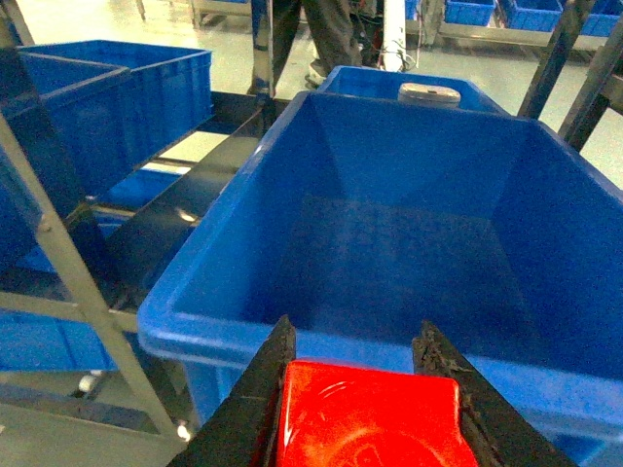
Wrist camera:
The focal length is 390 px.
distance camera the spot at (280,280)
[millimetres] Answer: 489 millimetres.
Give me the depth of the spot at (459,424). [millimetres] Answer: 67 millimetres.
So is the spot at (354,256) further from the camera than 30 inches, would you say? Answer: No.
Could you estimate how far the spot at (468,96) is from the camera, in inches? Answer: 34 inches.
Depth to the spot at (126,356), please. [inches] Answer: 20 inches.
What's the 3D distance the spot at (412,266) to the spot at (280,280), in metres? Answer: 0.18 metres.
